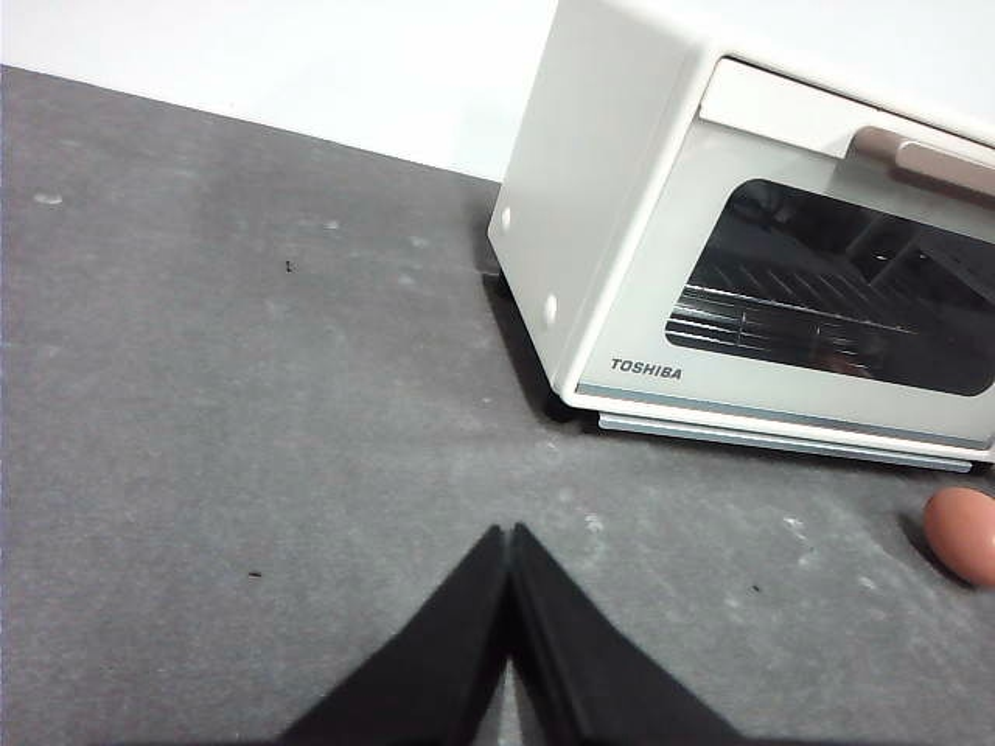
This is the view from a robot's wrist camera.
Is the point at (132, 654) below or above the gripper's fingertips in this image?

Below

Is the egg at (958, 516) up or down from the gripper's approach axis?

down

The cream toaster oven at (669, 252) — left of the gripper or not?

No

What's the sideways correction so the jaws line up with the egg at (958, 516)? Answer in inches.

right: 9.7

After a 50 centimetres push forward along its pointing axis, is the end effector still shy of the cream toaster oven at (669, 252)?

No

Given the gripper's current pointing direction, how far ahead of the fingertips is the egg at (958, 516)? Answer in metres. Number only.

0.232

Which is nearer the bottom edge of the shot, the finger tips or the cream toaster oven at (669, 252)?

The finger tips

